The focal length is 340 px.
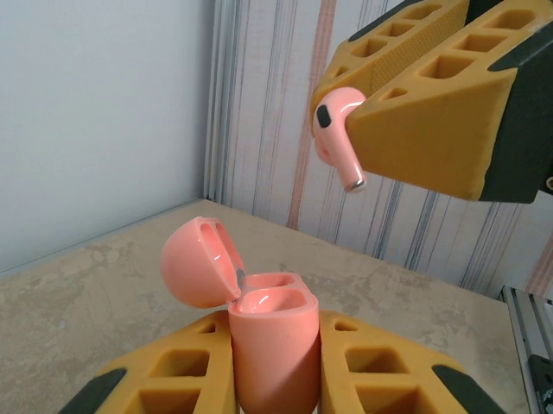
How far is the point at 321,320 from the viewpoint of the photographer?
0.08m

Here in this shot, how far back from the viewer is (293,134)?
0.81m

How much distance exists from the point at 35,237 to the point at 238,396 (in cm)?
71.1

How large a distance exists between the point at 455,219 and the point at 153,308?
59.3 centimetres

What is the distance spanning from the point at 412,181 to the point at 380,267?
2.056ft

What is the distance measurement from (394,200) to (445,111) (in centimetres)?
69.0

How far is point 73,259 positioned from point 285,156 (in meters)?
0.50

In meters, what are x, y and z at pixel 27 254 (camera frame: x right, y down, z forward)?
(-0.462, 0.093, 0.626)

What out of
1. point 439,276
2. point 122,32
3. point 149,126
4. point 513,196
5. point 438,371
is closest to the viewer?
point 438,371

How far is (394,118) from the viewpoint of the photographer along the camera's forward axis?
8.4 cm

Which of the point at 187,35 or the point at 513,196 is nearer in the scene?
the point at 513,196

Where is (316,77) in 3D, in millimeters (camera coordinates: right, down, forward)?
(97, -284, 748)

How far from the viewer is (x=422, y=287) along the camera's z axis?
62.8 centimetres

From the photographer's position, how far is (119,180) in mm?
759

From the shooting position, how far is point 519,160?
0.09 m

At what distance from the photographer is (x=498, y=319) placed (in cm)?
56.2

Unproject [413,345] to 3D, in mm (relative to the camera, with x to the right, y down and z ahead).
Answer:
(29, 29, 70)

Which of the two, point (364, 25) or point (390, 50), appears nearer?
point (390, 50)

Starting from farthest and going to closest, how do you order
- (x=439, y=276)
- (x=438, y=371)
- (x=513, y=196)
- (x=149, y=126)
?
1. (x=149, y=126)
2. (x=439, y=276)
3. (x=513, y=196)
4. (x=438, y=371)

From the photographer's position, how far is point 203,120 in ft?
3.10

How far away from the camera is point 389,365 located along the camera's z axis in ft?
0.23

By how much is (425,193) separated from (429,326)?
28.5 cm

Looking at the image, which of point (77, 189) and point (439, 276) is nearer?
point (77, 189)
